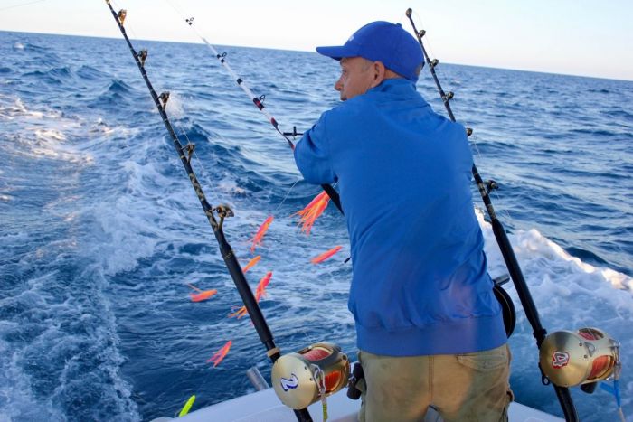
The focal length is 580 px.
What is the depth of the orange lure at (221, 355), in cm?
435.5
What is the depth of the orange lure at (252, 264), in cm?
608.0
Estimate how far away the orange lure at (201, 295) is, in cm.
532.8
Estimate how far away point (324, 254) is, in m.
6.504
